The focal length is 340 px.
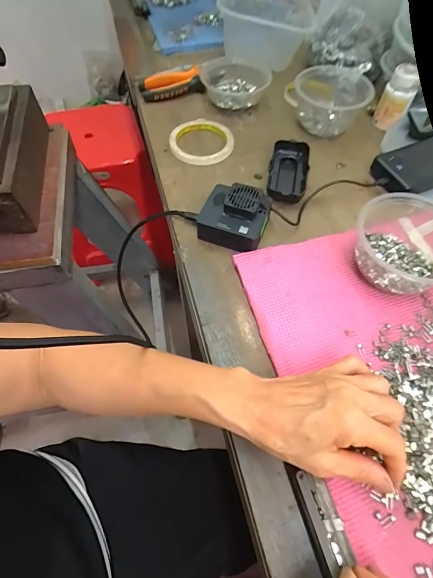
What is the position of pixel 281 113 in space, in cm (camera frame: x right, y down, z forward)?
(10.7, -29.0, 55.3)

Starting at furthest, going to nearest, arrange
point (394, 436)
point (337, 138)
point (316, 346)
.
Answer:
point (337, 138)
point (316, 346)
point (394, 436)

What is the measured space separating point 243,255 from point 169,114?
30.7 centimetres

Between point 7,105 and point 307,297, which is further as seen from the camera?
point 7,105

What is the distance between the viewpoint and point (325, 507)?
261 mm

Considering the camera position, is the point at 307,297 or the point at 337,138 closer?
the point at 307,297

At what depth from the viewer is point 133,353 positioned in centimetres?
30.2

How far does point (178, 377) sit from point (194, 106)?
0.48 metres

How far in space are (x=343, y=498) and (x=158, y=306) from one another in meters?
0.79

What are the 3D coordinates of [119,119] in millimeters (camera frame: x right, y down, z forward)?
(-258, -447, 882)

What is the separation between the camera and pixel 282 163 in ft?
1.64

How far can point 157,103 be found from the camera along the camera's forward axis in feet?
1.85

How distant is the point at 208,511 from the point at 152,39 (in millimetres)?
816

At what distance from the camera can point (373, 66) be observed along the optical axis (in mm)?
569

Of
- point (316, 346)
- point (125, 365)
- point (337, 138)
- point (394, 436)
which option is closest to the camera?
point (394, 436)

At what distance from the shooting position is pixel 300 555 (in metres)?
0.27

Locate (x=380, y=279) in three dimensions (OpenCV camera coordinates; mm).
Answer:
(176, -10, 362)

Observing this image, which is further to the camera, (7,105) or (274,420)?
(7,105)

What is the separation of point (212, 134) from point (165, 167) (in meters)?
0.10

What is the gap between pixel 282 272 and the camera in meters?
0.39

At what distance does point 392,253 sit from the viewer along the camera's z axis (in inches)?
15.13

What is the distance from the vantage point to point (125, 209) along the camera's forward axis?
3.903 feet

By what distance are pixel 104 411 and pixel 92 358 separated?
5.0 centimetres
